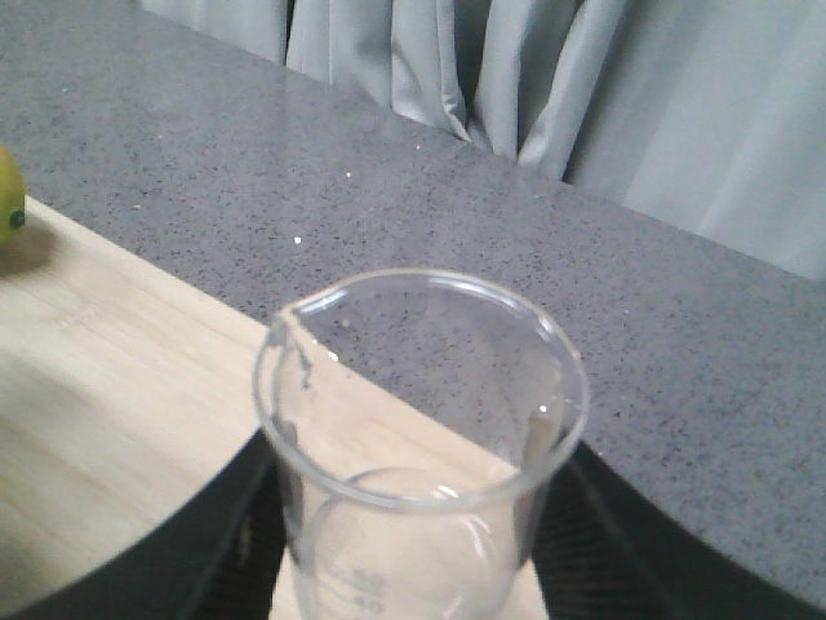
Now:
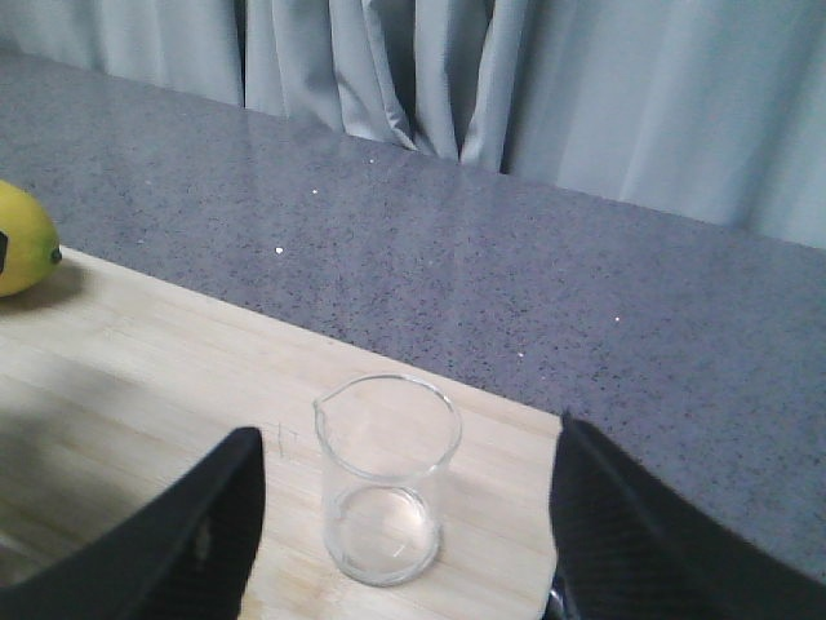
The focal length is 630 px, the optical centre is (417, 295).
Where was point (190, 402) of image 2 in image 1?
[152, 436]
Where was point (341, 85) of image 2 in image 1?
[395, 56]
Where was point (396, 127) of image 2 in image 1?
[451, 112]
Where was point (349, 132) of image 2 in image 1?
[396, 110]
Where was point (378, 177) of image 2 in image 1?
[423, 168]
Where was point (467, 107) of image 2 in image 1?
[536, 103]
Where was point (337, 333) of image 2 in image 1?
[358, 358]
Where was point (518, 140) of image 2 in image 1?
[587, 147]
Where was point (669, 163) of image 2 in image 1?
[764, 200]
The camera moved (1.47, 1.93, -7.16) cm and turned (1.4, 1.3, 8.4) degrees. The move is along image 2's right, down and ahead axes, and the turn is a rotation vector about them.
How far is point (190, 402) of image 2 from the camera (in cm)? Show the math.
In image 1: (152, 436)
Lens distortion: small
Without the rotation = (152, 436) rotated by (-1.4, -1.3, -8.4) degrees = (158, 493)
Disparity in y = 493 - 402 = 91 px
Pixels from centre = 493 - 295 = 198 px
Depth = (focal length · move down - pixels from centre · move ahead) / disparity = (630 · 1.93 - 198 · (-7.16)) / 91 = (1215.9 - (-1417.68)) / 91 = 2633.58 / 91 = 28.9 cm
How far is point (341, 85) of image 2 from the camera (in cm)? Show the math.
In image 1: (395, 56)
Lens distortion: small
Without the rotation = (395, 56) rotated by (-1.4, -1.3, -8.4) degrees = (348, 80)
Disparity in x = 348 - 341 = 7 px, too small to triangulate
Depth by eye ≈ 62.8 cm
